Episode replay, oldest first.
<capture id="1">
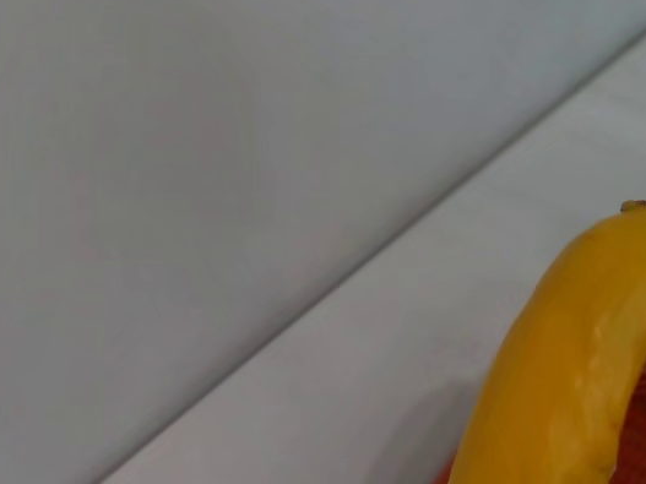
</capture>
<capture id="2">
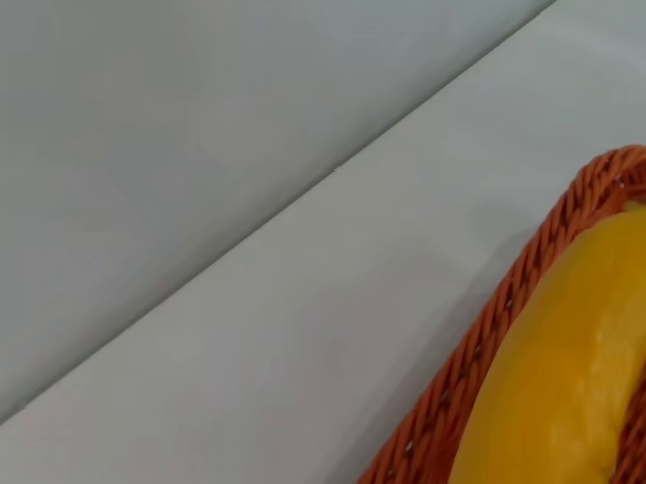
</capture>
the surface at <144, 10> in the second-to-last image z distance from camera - 14.1 inches
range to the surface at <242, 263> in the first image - 19.4 inches
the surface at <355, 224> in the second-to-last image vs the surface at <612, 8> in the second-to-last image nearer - the surface at <355, 224> in the second-to-last image
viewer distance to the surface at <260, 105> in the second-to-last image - 17.1 inches
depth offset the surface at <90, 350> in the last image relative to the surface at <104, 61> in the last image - 3.9 inches
